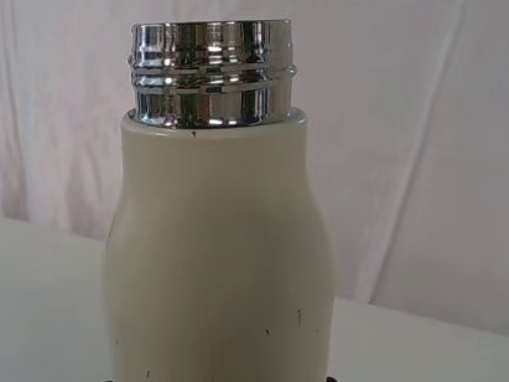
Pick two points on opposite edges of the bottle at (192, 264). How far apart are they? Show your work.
Actual span: about 6.1 cm
Endpoints: (105, 268), (329, 259)
Apparent span = sqrt((329 - 105)^2 + (268 - 259)^2) = 224 px
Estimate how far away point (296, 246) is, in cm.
12.2
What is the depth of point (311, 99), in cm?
48.9
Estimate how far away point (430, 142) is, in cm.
45.1
